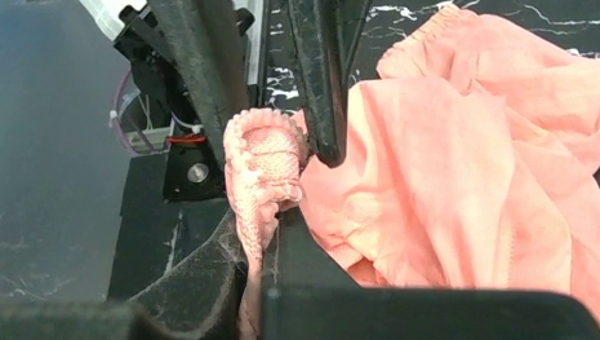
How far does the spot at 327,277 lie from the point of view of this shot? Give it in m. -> around 0.089 metres
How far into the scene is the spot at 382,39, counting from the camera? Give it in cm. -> around 54.7 centimetres
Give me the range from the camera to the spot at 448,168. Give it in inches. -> around 13.4 inches
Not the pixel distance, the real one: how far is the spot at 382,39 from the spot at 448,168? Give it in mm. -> around 242 millimetres
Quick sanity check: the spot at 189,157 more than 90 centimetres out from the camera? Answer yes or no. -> no
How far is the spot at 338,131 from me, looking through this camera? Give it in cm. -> around 12.8 centimetres
